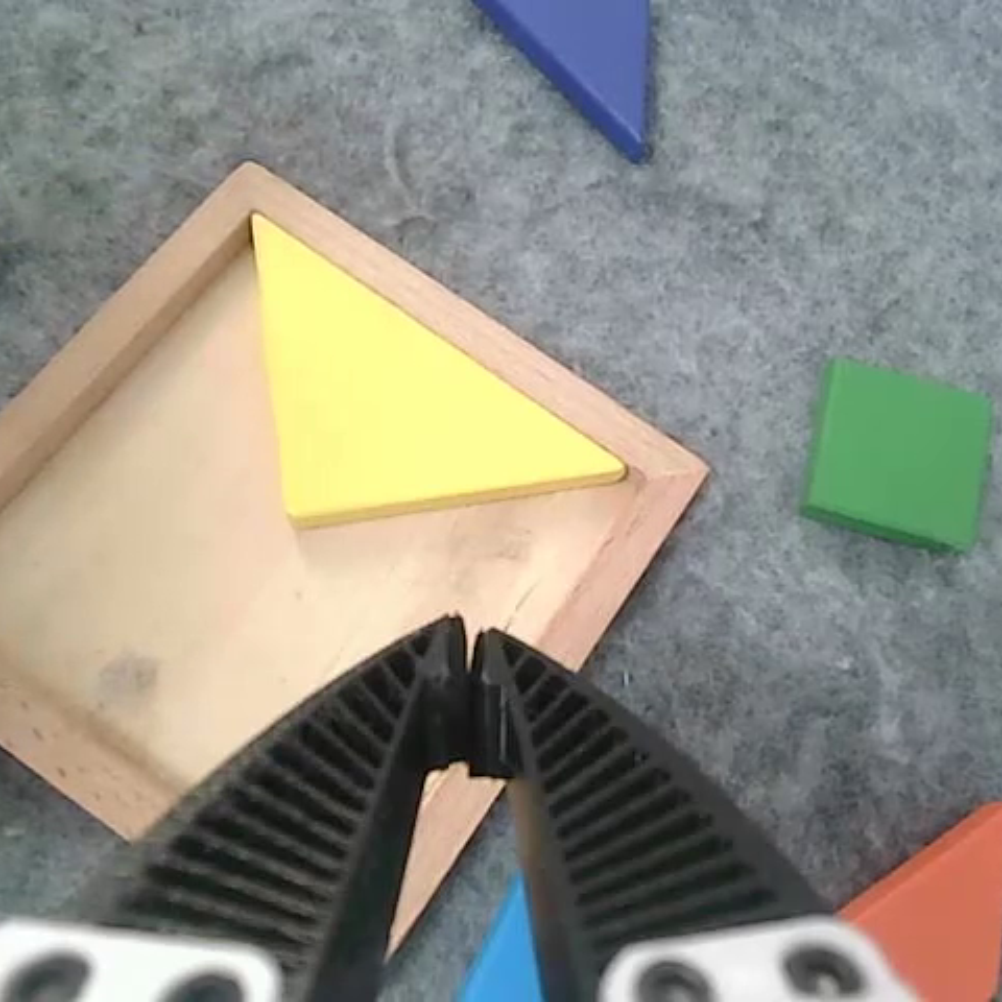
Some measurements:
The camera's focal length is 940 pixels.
How far off is the blue triangle @ (x=583, y=51) from whoever took this picture? Measure in inches. A rough figure will do. Tell me briefly.
From the lens, the blue triangle @ (x=583, y=51) is about 9 in away.
Is the green square small enough across to fit a 0.7 in opening?
no
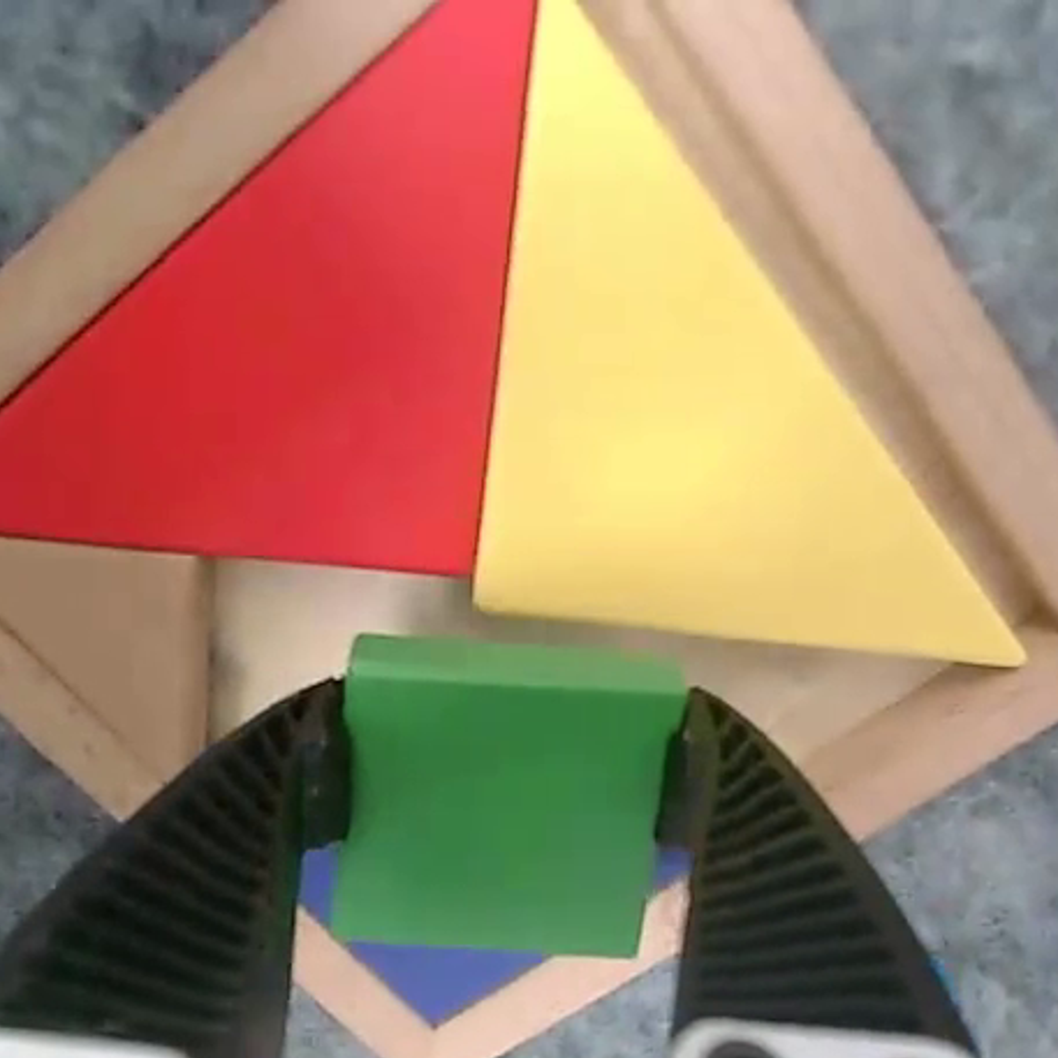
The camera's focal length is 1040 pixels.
How far off is the yellow triangle @ (x=674, y=420) from whoever took this picture? Measure in inches. A rough figure will do. Tell me briefly.
From the lens, the yellow triangle @ (x=674, y=420) is about 5 in away.
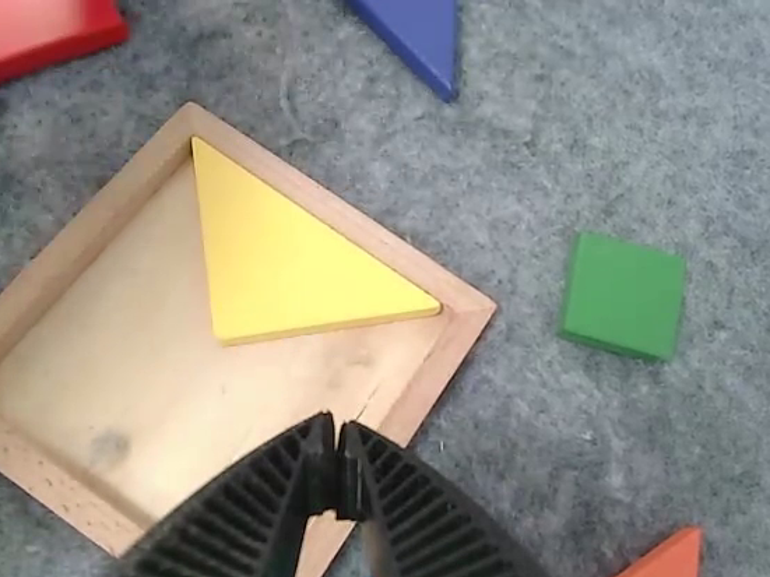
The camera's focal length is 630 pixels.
How far off is the green square from whoever took this picture? Measure in inches. A rough figure will do. Tell me briefly.
From the lens, the green square is about 8 in away.
